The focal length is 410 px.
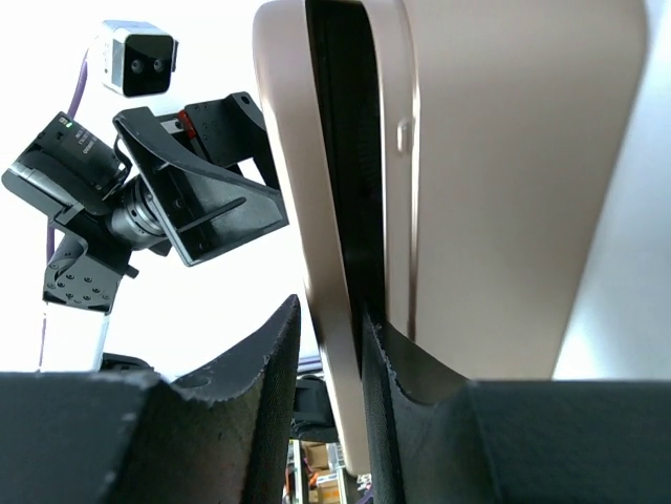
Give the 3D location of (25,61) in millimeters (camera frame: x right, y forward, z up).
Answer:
(-444, 580, 271)

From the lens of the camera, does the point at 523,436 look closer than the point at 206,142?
Yes

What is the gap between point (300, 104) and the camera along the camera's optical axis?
96 mm

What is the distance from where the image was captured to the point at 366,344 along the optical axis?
0.111 metres

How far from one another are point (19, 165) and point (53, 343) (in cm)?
20.2

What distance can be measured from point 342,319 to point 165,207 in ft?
0.561

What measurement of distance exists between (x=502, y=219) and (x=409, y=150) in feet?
0.122

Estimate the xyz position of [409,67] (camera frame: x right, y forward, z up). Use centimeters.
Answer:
(1.7, 9.6, 4.3)

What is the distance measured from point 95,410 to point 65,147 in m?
0.326

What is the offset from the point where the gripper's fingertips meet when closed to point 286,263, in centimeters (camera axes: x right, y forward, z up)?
(-10.0, 69.1, -0.5)

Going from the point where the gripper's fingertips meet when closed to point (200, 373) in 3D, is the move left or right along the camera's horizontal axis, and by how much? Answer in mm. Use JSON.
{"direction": "left", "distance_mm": 23}

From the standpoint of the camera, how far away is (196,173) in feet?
0.789

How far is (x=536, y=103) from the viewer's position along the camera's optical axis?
4.01 inches

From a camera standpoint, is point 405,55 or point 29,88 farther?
point 29,88

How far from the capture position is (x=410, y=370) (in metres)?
0.080

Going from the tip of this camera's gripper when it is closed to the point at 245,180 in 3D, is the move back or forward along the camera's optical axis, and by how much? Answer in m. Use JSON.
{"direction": "forward", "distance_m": 0.089}

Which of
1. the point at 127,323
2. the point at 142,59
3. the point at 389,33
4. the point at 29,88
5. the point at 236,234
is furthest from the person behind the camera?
the point at 127,323

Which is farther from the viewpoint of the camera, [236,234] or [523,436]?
[236,234]

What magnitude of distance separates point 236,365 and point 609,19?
4.53 inches

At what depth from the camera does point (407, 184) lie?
0.108 meters

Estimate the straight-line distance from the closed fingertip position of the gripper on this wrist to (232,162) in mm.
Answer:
201

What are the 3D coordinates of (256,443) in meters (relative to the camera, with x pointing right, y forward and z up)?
(-0.013, 0.065, -0.031)

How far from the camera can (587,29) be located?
96mm

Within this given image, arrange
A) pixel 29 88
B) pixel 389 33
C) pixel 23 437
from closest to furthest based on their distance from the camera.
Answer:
pixel 23 437 < pixel 389 33 < pixel 29 88

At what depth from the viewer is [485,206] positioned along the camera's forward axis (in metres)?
0.115

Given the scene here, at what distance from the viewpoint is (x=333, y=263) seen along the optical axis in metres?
0.116

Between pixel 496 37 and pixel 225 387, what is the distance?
0.096 metres
